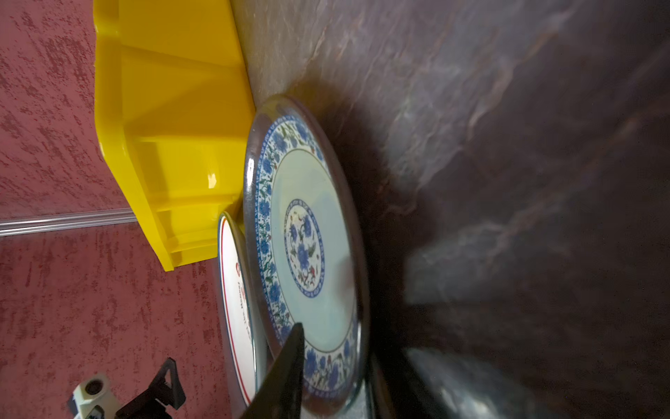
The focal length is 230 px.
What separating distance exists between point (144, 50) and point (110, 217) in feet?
2.778

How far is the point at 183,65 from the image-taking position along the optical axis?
0.178 m

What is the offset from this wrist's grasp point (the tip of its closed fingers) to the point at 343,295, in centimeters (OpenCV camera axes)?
(0.7, -1.3, 0.9)

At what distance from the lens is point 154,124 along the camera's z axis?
153mm

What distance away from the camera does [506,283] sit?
0.176 feet

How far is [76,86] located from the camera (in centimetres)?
40.6

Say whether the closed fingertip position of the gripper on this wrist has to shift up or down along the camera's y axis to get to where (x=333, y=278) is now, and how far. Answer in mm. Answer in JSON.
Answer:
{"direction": "up", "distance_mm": 18}

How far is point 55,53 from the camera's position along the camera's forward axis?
0.356 m

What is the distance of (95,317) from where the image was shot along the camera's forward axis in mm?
667

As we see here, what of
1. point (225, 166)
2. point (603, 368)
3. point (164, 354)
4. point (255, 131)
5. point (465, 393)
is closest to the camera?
point (603, 368)

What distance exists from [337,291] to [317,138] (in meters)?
0.064

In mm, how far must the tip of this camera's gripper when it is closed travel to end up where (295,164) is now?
80

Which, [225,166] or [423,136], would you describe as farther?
[225,166]

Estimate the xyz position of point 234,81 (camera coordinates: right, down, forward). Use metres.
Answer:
(-0.083, -0.099, 0.202)

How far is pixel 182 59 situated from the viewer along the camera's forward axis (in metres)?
0.180

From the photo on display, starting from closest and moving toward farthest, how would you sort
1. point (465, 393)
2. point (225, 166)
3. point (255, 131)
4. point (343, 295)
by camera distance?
point (465, 393), point (343, 295), point (255, 131), point (225, 166)

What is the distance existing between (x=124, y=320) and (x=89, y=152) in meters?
0.463

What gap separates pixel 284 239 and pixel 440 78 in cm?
12.5

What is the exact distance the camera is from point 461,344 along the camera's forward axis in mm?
64

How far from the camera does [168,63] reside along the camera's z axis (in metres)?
0.171

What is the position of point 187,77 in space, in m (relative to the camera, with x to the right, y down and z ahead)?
(-0.108, -0.089, 0.177)

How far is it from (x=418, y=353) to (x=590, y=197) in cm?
6.1

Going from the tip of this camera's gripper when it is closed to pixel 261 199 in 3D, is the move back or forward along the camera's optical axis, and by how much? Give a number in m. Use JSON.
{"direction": "forward", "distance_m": 0.082}

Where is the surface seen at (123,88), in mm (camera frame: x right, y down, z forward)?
(-130, -67, 147)

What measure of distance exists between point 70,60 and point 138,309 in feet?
2.111

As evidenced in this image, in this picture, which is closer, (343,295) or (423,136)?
(423,136)
